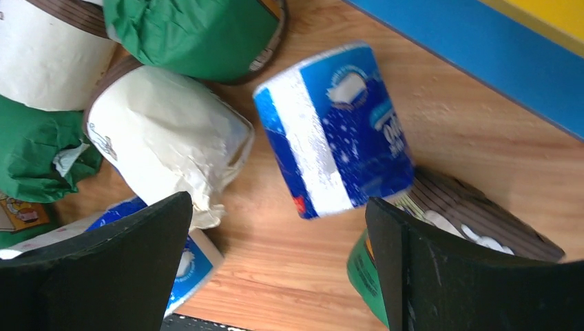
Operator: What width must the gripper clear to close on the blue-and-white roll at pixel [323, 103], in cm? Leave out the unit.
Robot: 9.3
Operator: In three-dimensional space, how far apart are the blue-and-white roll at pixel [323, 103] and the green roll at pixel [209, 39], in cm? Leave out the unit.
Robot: 9.2
